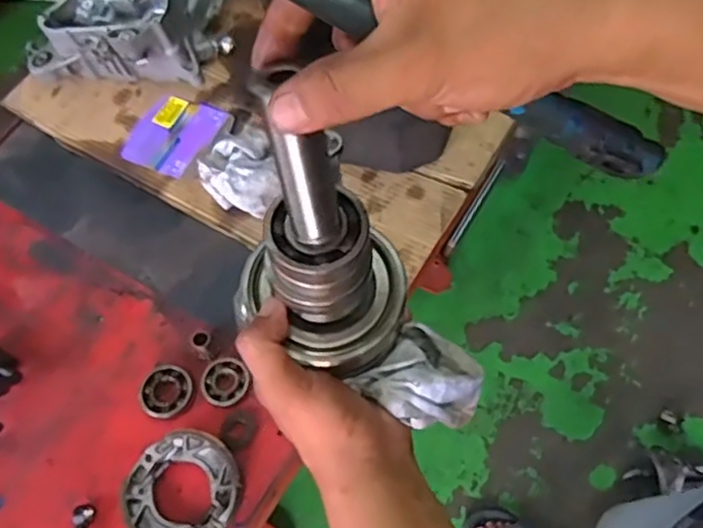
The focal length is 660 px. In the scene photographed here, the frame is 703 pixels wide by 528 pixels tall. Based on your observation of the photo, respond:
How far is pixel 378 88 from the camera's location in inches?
9.81

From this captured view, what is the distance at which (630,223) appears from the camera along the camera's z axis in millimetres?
1544

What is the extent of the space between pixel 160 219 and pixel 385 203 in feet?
0.94

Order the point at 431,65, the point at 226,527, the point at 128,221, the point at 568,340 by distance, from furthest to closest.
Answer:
the point at 568,340 > the point at 128,221 > the point at 226,527 > the point at 431,65

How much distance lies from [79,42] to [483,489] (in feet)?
3.48

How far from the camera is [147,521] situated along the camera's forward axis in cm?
67.9

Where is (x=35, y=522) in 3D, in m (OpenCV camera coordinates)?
(-0.332, 0.271, 0.697)

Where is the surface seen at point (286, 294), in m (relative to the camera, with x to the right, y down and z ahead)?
(-0.035, 0.017, 0.360)

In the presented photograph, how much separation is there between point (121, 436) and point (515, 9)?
65.7 cm

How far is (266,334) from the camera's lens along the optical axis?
0.37 metres

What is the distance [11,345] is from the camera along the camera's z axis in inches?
31.26

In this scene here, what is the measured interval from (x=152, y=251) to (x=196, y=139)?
0.17 m

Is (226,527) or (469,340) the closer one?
(226,527)

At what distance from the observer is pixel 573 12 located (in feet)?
0.78

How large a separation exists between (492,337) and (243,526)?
87.5 cm

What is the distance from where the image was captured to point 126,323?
2.621 ft

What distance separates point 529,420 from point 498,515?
8.18 inches

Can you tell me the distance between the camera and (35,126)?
0.92 metres

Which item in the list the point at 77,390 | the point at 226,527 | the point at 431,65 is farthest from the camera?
the point at 77,390

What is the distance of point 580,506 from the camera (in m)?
1.28

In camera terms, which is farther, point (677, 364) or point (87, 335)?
point (677, 364)

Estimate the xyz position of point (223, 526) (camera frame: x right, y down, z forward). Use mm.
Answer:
(-129, 264, 666)

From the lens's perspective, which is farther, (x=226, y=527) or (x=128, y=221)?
(x=128, y=221)
